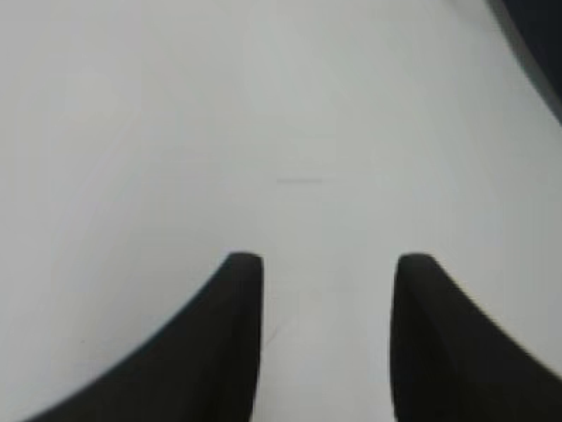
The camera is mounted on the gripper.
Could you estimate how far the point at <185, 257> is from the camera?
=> about 380 mm
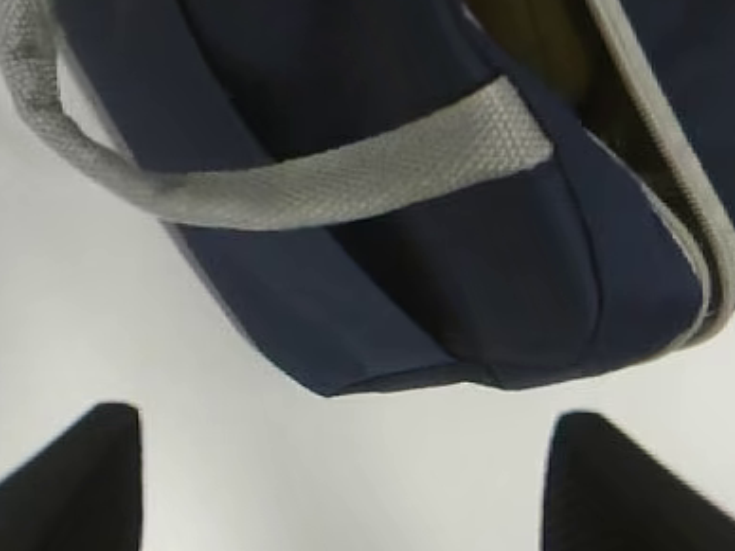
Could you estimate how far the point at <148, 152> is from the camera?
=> about 329 mm
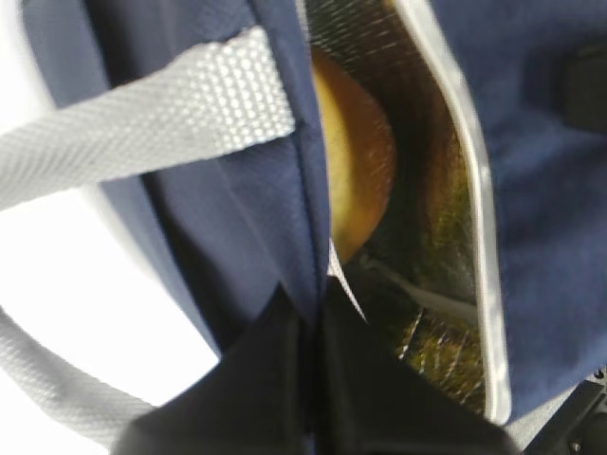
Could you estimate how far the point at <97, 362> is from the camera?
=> about 289 mm
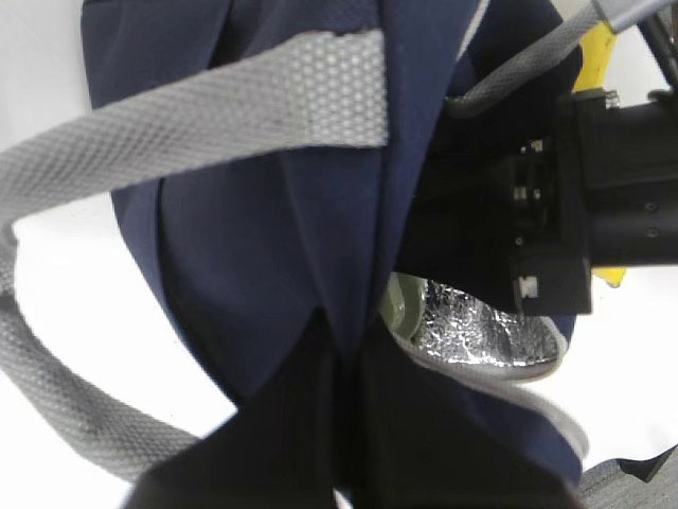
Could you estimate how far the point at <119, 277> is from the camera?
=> about 278 mm
